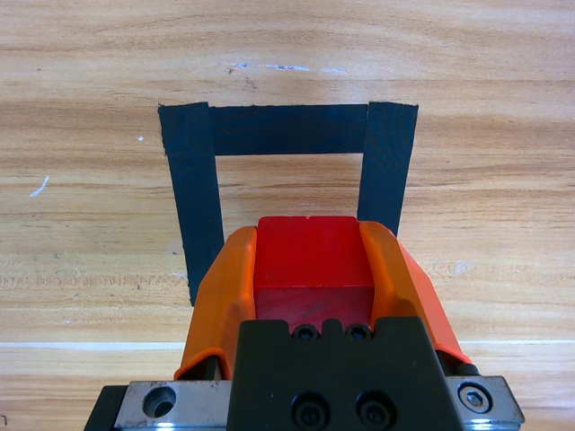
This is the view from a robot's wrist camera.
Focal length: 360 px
<question>The red cube near x=314, y=262 and the black tape rectangle near x=287, y=130: how much farther off is the second one in centimetres? Return JSON.</question>
<answer>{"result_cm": 2.3}</answer>
<question>Which lies at the greater depth: point x=409, y=182 or point x=471, y=314? Return JSON.</question>
<answer>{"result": "point x=471, y=314"}</answer>
<question>Give the depth of point x=25, y=187 relative to the camera. Give it in centimetres. Return JSON.</question>
<answer>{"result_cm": 15.5}</answer>
<question>In terms of distance to the camera, which is greater: point x=220, y=363 or point x=396, y=280? Return JSON.</question>
<answer>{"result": "point x=396, y=280"}</answer>
<question>Tell me the distance from the viewpoint to point x=259, y=54. Give it in centimetres. Return JSON.</question>
<answer>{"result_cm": 13.0}</answer>
<question>What is the Euclidean distance between the red cube near x=314, y=262 and the black tape rectangle near x=287, y=130 in centimetres? Return JSON.</question>
<answer>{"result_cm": 5.6}</answer>
<question>Report the depth value at point x=428, y=127. Give it in centimetres. Return JSON.</question>
<answer>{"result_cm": 14.3}</answer>
